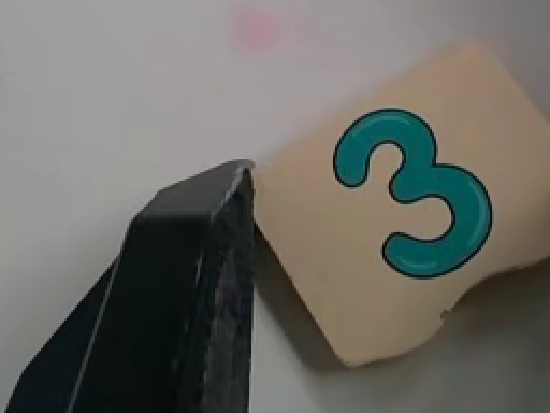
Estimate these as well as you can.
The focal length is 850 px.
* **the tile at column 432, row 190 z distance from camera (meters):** 0.102
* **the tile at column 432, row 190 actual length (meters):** 0.037
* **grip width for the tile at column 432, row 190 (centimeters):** 2.6
